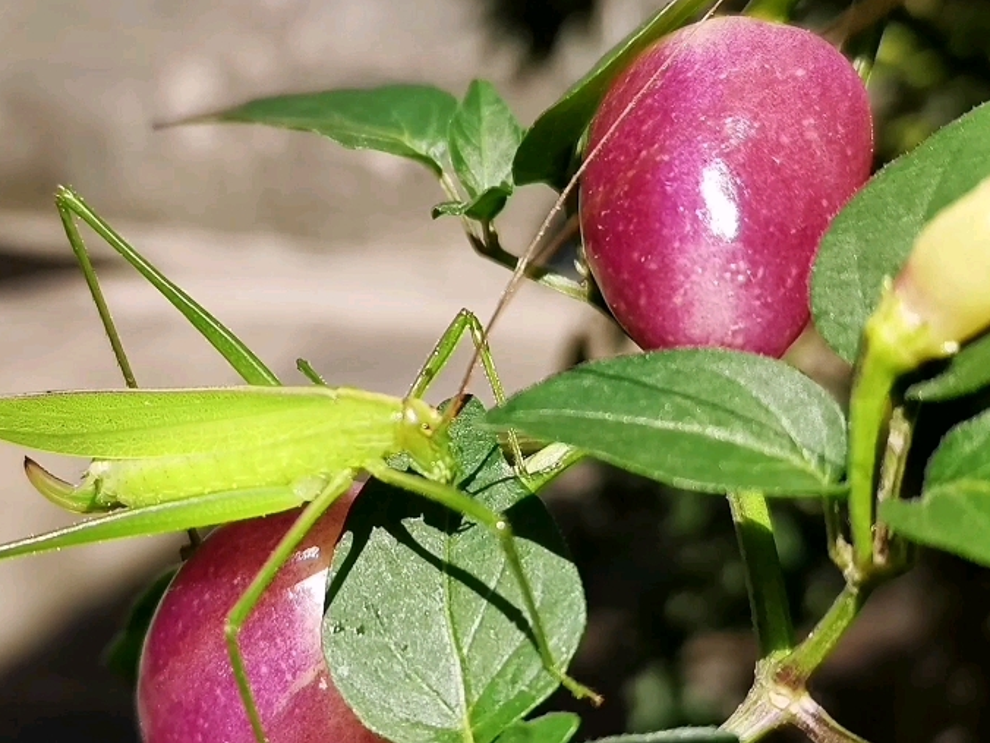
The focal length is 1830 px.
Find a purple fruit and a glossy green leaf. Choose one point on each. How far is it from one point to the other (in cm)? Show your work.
Purple fruit: pixel (722, 182), depth ≈ 12.0 cm
Glossy green leaf: pixel (691, 421), depth ≈ 10.8 cm
Difference in the image plane ≈ 1.6 cm
Depth difference = 12.0 - 10.8 = 1.2 cm
Straight-line distance = sqrt(difference in the image plane^2 + depth difference^2) = sqrt(1.6^2 + 1.2^2) = 2.0 cm
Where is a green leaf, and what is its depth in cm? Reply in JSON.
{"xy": [448, 607], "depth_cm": 12.4}
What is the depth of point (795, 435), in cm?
11.0
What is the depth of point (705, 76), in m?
0.122
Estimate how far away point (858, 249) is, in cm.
11.5
